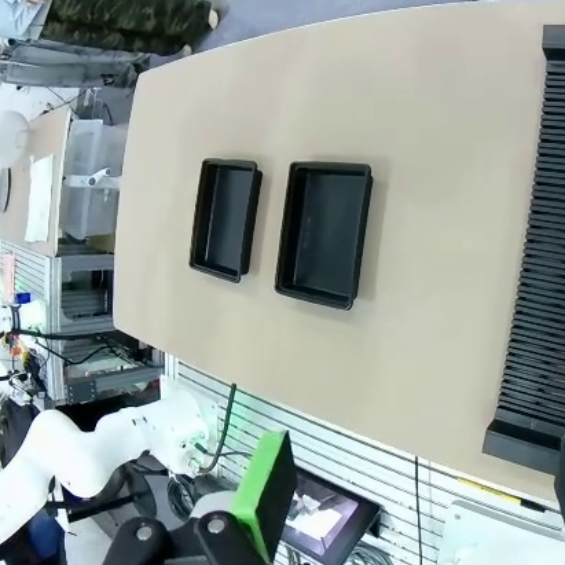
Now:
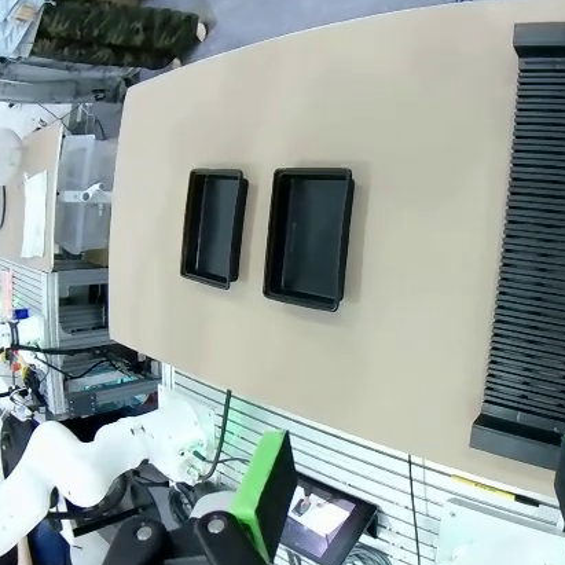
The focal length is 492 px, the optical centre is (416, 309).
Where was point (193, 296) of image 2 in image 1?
[201, 288]
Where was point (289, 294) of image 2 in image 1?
[301, 290]
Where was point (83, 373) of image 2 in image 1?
[83, 359]
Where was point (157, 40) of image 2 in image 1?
[168, 26]
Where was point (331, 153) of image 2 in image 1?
[349, 148]
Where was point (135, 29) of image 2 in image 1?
[146, 14]
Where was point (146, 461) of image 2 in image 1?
[147, 452]
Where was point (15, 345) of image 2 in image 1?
[16, 329]
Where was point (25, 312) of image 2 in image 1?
[27, 296]
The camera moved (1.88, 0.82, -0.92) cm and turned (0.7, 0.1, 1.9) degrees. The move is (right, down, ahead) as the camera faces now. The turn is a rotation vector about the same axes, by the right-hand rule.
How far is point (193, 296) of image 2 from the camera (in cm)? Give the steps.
Same point in image 1: (201, 288)
Lens distortion: too large to triangulate
Depth by eye ≈ 83.3 cm
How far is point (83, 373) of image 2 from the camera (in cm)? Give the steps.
Same point in image 1: (83, 359)
Lens distortion: too large to triangulate
Depth by eye ≈ 189.1 cm
